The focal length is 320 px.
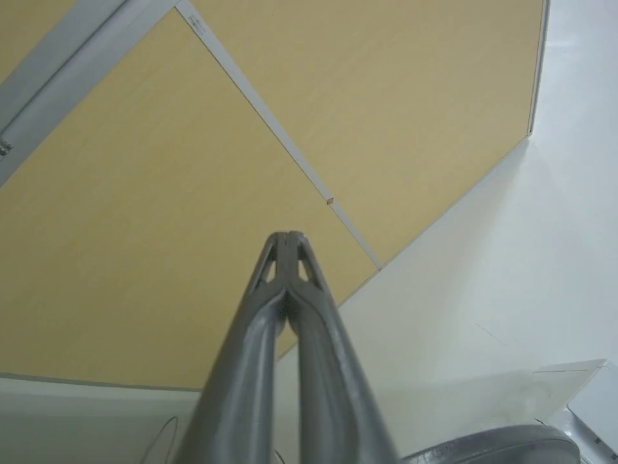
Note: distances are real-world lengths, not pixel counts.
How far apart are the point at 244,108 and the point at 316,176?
23.3cm

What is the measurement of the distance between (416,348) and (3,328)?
1042 millimetres

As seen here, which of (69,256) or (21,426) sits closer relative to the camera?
(69,256)

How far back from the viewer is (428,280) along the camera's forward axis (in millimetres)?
1103

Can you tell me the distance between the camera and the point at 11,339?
0.521m

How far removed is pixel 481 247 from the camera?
107.3cm

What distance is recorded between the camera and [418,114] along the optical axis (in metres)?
0.728

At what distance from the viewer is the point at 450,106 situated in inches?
30.48

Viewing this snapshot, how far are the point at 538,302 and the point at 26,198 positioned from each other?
1.218 meters

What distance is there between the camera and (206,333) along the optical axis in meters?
0.840

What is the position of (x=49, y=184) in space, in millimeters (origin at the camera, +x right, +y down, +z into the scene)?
(-346, -63, 392)

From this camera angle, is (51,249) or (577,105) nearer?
(51,249)

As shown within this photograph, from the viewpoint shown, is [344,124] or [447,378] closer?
[344,124]

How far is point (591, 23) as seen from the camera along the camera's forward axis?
118.8 cm

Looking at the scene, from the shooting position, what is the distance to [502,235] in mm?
1061

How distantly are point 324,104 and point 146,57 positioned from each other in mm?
303

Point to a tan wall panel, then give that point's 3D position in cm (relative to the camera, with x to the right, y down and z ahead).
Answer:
(140, 226), at (-28.5, -0.9, 51.5)

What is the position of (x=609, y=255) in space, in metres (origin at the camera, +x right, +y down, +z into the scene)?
(0.864, 0.068, 0.919)
